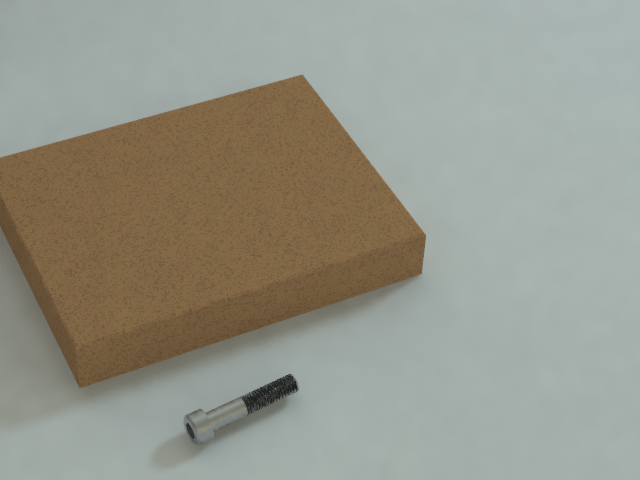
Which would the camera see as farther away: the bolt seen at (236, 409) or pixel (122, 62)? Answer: Pixel (122, 62)
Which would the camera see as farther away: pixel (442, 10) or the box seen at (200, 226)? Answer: Pixel (442, 10)
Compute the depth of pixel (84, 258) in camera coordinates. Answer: 61.3 cm
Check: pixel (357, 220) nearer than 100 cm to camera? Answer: Yes
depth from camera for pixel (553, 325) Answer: 62.9 cm
